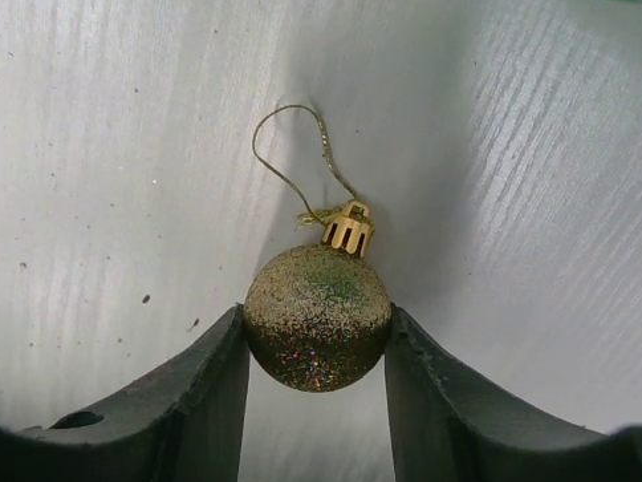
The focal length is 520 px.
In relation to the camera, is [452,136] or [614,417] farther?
[614,417]

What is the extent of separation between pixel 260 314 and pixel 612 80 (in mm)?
98

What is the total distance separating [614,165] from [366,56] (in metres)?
0.065

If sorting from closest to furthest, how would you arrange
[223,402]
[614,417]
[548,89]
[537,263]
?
[223,402] < [548,89] < [537,263] < [614,417]

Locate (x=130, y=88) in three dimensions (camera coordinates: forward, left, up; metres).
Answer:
(0.132, 0.048, 0.039)

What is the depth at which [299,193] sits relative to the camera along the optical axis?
139 millimetres

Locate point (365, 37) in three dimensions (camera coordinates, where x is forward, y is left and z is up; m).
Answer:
(0.118, -0.010, 0.046)

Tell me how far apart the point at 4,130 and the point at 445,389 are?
0.134 metres

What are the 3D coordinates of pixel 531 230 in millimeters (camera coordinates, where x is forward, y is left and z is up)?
(135, -55, 3)

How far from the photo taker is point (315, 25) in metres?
0.119

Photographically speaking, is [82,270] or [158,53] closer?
[158,53]

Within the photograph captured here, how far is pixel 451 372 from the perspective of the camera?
96 mm

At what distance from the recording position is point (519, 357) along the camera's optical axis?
0.507 feet

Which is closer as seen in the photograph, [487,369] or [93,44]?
[93,44]

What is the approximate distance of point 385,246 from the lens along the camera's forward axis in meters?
0.143

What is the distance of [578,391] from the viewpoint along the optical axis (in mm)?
157

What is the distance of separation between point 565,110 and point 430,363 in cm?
6.8

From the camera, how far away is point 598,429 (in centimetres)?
16.3

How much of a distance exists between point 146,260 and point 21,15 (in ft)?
0.232

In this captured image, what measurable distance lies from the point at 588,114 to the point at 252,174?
0.274ft

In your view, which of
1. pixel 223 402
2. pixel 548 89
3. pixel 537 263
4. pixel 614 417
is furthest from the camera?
pixel 614 417

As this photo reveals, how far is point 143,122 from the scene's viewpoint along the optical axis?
0.447ft

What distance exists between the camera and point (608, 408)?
0.159m
